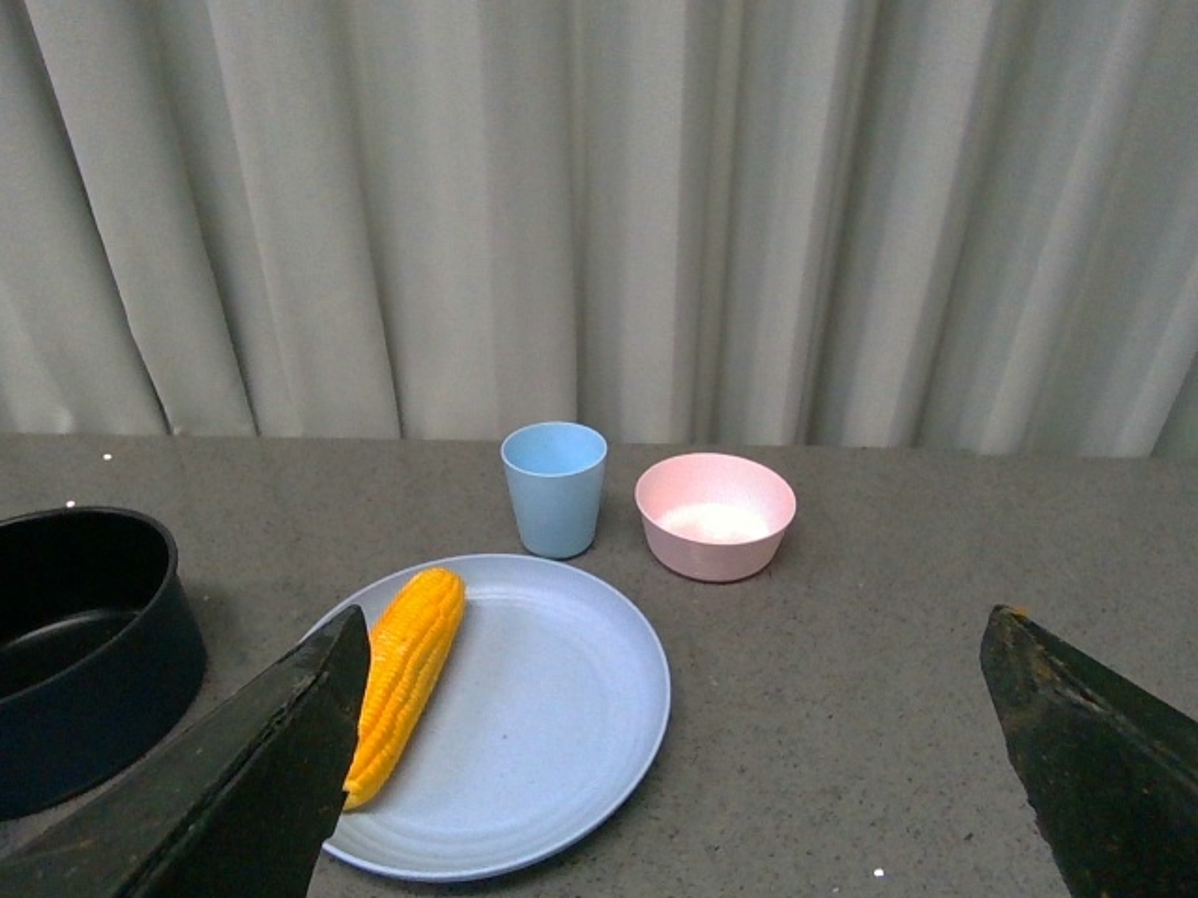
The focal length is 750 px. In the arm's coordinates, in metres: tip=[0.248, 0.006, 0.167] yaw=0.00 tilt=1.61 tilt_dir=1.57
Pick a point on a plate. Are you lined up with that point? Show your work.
Plate: pixel (545, 719)
Where the gripper would land if lowered straight down: below the image
Gap right in the image ≈ -0.044 m
Gap up in the image ≈ 0.230 m
Image right, in the arm's axes = (cos(yaw), sin(yaw)) = (cos(0.00), sin(0.00)) = (1.000, 0.000)
Image up, in the arm's axes = (-sin(yaw), cos(yaw)) = (0.000, 1.000)
Move = gap right · image right + gap up · image up = -0.044 · (1.000, 0.000) + 0.230 · (0.000, 1.000) = (-0.044, 0.230) m
Goal = tip + move = (0.248, 0.006) + (-0.044, 0.230) = (0.204, 0.236) m
Distance to move = √((-0.044)² + 0.230²) = 0.234 m
Lined up (within 0.02 m)? 0.234 ≥ 0.02, so no
